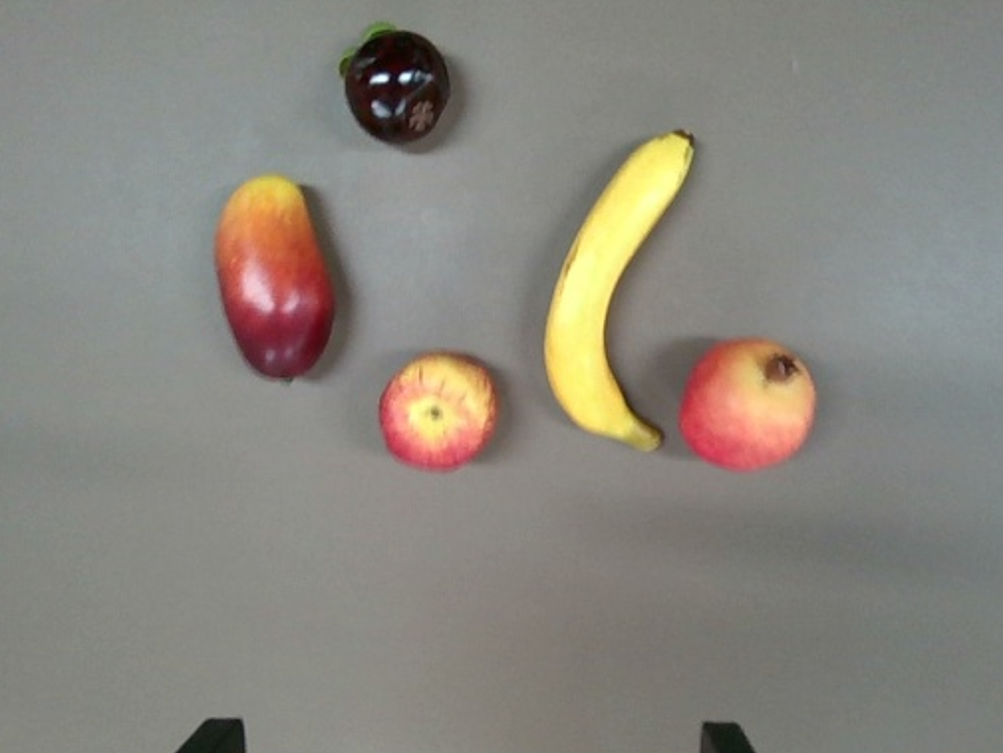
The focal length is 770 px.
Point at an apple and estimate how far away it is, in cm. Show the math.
Location: (745, 414)
Edges: (682, 404), (815, 404)
Apparent size = 815 - 682 = 133 px
Real size ≈ 7.4 cm
Distance = focal length · real size / apparent size = 770 · 7.4 / 133 = 42.8 cm
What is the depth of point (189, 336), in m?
0.516
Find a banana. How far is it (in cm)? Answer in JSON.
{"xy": [648, 179], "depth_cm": 44.1}
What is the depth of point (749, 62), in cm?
45.5
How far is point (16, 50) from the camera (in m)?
0.478
